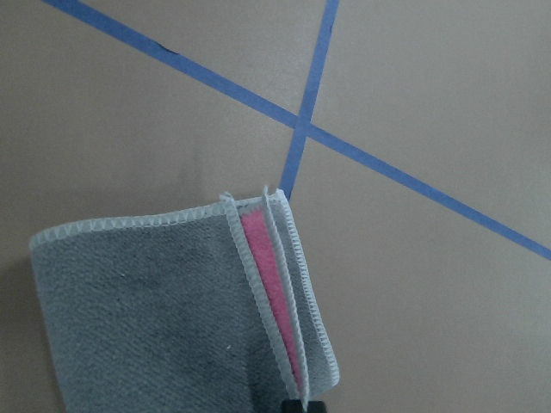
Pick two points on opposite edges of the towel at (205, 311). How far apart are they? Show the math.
True span ~ 13.6 cm
Endpoints: (49, 341), (312, 291)
Span in the image = sqrt((312 - 49)**2 + (341 - 291)**2) = 268 px
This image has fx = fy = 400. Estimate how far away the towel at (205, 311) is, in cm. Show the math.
Distance from the camera = focal length * true span / span in the image = 400 * 13.6 / 268 = 20.3 cm
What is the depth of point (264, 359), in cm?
20.8
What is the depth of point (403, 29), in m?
0.329
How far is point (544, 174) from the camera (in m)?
0.394
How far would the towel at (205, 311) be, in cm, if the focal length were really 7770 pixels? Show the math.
Distance from the camera = focal length * true span / span in the image = 7770 * 13.6 / 268 = 394.3 cm
